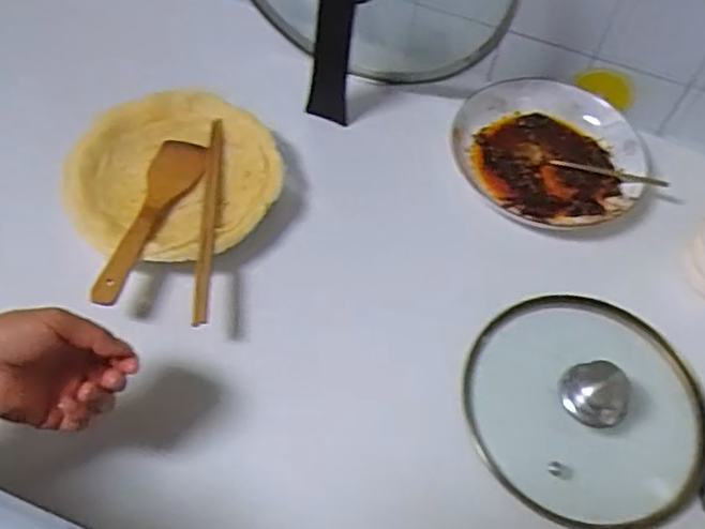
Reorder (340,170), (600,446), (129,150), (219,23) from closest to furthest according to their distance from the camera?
(600,446), (129,150), (340,170), (219,23)

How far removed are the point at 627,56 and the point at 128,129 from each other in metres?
0.509

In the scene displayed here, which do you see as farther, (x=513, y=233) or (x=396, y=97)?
(x=396, y=97)

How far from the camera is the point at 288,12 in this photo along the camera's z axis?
785mm

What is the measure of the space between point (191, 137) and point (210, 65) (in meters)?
0.240

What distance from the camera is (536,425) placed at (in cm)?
60.8

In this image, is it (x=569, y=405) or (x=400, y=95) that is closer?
(x=569, y=405)

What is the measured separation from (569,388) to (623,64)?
0.359 metres

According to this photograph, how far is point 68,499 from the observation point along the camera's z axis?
0.513 meters

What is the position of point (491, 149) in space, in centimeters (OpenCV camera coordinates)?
(14.5, -12.0, 71.9)

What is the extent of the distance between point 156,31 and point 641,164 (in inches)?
24.15

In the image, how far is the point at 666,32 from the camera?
0.672 m

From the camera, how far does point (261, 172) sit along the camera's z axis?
0.649m

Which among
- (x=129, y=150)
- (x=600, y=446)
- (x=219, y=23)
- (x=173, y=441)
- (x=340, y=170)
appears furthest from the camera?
(x=219, y=23)

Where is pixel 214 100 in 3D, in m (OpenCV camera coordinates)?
(-0.137, -0.163, 0.683)

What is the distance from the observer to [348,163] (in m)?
0.734

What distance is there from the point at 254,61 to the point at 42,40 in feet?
1.179

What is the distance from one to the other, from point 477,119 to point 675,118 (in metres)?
0.216

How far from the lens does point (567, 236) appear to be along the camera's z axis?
670mm

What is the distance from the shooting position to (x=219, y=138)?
0.672m

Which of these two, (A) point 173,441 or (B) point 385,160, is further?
(B) point 385,160

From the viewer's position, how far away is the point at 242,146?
66.0cm

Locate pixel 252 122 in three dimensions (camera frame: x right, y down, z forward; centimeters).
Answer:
(-9.7, -13.8, 66.9)
